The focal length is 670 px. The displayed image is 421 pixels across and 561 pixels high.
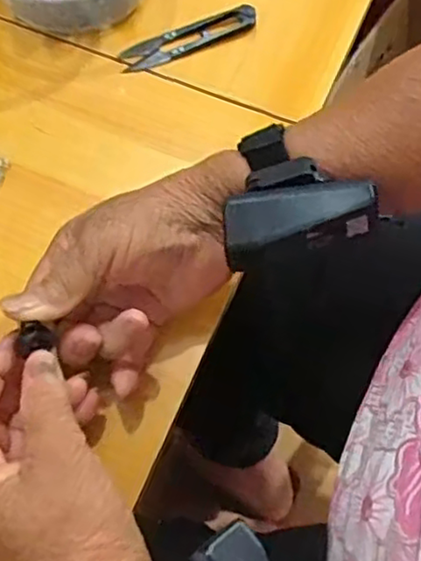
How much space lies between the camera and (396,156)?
0.299 meters

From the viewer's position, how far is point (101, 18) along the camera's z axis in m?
0.472

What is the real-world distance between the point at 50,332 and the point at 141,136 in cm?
15.7

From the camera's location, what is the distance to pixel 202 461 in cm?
75.4

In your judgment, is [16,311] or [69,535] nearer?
[69,535]

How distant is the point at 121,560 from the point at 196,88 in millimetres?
298

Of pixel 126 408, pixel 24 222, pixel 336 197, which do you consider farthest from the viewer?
pixel 24 222

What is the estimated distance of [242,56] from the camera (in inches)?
18.07

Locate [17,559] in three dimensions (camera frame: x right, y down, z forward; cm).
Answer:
(-8.0, 11.6, 29.4)

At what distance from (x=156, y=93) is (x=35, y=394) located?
0.742 feet

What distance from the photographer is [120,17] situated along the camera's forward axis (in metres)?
0.474

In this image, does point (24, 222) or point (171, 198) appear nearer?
point (171, 198)

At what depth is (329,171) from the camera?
0.311m

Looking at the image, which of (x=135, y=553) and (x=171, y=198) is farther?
(x=171, y=198)

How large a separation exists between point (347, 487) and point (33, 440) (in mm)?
154

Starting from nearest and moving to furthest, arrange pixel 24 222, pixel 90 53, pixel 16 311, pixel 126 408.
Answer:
pixel 16 311
pixel 126 408
pixel 24 222
pixel 90 53

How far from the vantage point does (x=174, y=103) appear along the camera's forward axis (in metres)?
0.449

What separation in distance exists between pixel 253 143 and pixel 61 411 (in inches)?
6.20

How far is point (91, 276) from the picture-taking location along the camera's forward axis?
33.0cm

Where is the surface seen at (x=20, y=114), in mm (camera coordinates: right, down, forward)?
(-127, -112, 449)

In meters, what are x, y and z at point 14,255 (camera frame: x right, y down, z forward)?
(-0.119, -0.016, 0.415)

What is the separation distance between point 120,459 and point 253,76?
0.264 metres

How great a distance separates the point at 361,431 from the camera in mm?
351
